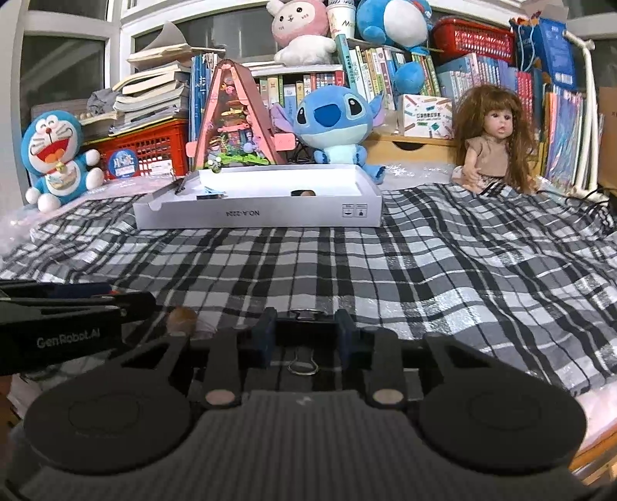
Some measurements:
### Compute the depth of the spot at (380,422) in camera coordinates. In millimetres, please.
Somewhere near 48 millimetres.

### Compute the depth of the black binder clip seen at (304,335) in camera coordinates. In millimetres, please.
Somewhere near 128 millimetres.

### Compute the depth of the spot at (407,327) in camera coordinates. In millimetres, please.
Somewhere near 170 millimetres.

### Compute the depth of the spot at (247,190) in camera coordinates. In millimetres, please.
Somewhere near 445 millimetres.

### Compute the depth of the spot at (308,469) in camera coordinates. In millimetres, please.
Somewhere near 37 millimetres.

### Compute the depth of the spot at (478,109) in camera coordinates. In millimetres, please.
Somewhere near 431 millimetres.

